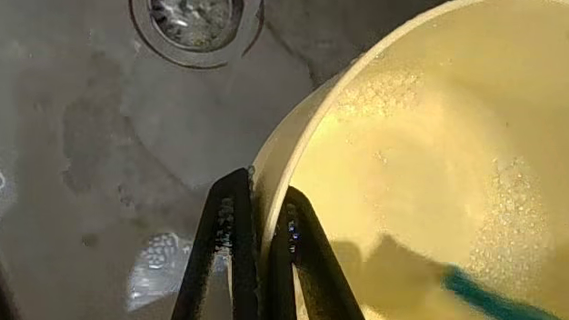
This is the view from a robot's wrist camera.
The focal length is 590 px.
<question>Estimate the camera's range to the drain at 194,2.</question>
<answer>527 millimetres</answer>
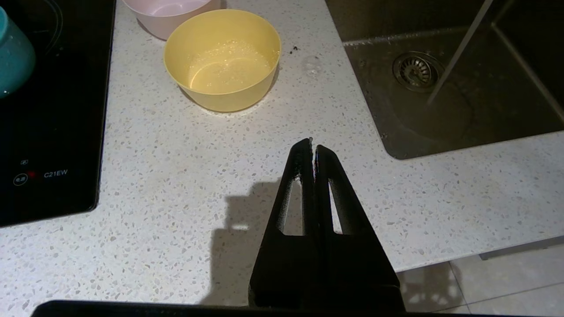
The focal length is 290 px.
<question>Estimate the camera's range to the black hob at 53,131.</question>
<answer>295 millimetres</answer>
